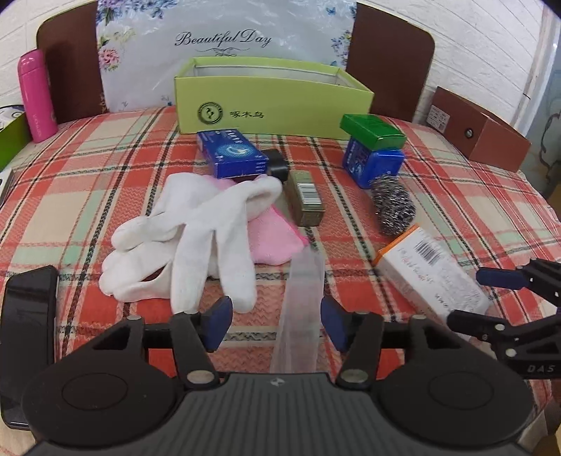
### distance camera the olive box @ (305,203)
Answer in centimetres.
23.5 centimetres.

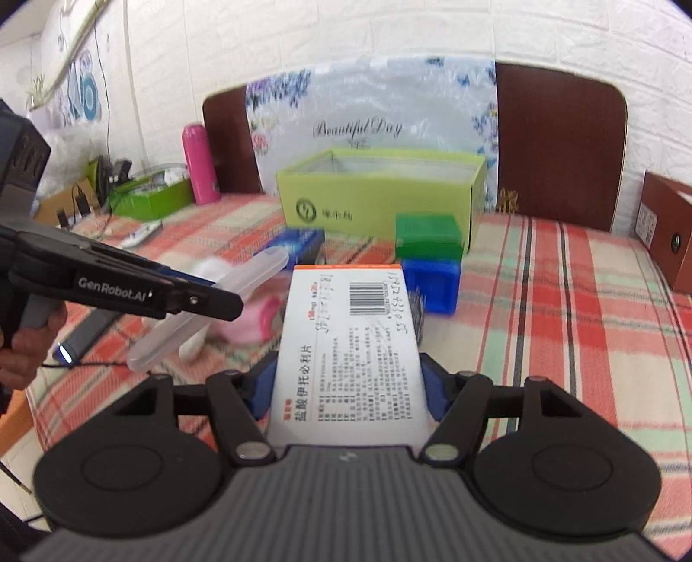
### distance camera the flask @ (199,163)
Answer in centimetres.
65.4 centimetres.

